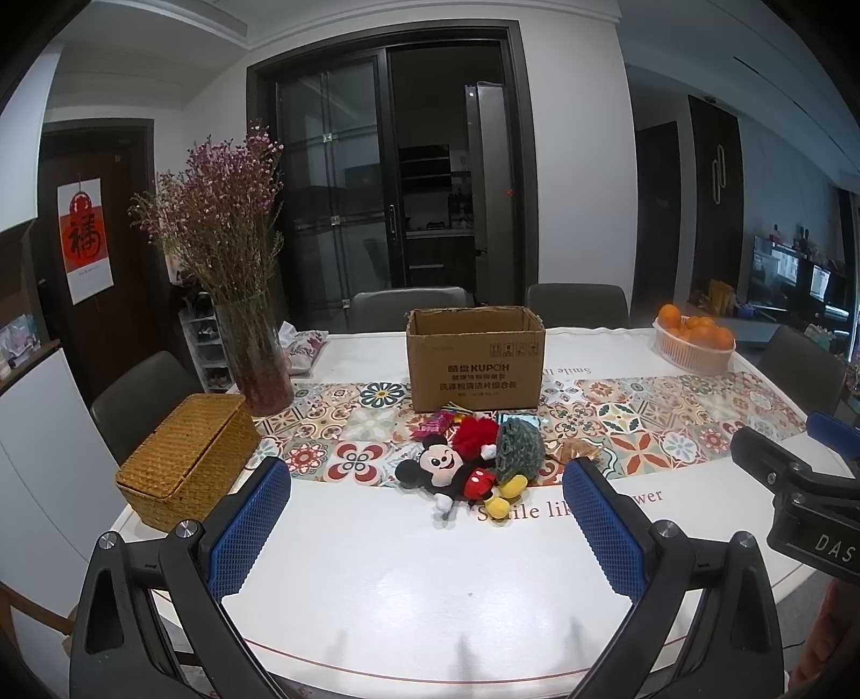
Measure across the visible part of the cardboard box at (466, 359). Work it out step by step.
True size ≈ 23.0 cm
Endpoints: (407, 360), (544, 358)
Size in the image = sqrt((544 - 407)^2 + (360 - 358)^2) = 137 px
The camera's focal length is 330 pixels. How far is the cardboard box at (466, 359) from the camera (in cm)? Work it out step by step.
Depth = focal length * true size / size in the image = 330 * 23.0 / 137 = 55.4 cm
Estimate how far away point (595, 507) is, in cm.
8.4
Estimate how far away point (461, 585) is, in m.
0.302
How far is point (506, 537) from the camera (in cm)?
35.4
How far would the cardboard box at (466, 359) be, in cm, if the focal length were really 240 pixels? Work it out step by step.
Depth = focal length * true size / size in the image = 240 * 23.0 / 137 = 40.3 cm
